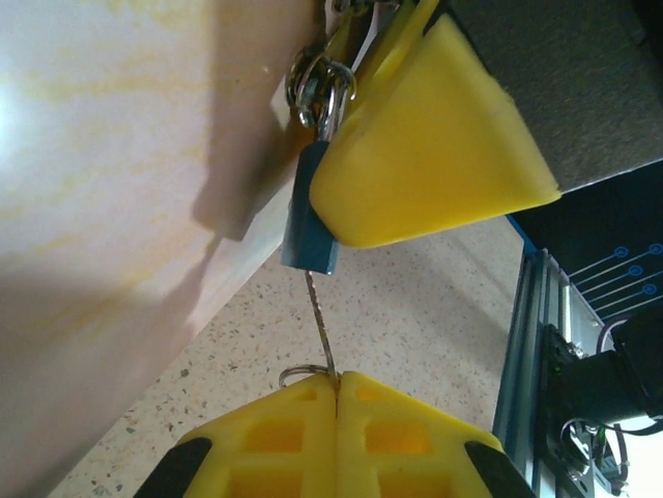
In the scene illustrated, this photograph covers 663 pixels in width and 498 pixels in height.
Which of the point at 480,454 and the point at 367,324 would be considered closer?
the point at 480,454

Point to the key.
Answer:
(320, 316)

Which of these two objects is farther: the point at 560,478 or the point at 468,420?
the point at 560,478

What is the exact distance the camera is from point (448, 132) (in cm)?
6.7

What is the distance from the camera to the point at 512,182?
6.8cm

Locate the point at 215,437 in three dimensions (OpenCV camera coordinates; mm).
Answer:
(-19, 31, 65)

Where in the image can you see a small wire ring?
[304, 370]

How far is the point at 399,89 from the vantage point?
0.219 feet

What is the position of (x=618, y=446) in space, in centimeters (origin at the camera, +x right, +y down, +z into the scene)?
(30.9, 21.2, 42.8)

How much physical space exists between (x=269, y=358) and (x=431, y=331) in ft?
0.52

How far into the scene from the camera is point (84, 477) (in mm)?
137

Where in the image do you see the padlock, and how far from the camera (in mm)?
(309, 223), 85 mm

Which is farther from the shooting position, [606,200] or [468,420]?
[606,200]

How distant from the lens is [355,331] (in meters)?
0.27

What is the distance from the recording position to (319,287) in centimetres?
26.4

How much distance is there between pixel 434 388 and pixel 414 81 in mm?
266

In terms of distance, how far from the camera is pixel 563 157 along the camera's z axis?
0.07 meters

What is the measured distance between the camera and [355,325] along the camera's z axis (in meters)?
0.27

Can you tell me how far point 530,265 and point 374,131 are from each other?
617mm

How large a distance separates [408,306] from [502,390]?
0.12 m
